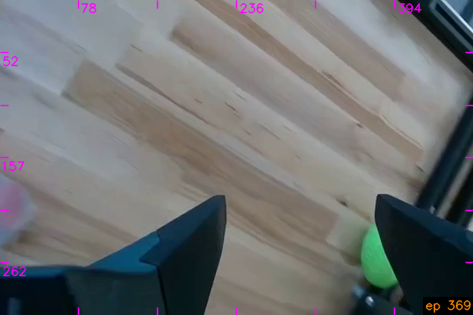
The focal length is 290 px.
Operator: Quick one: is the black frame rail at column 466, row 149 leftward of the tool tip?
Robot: no
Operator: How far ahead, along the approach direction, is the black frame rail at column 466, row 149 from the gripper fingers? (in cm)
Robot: approximately 24.7 centimeters
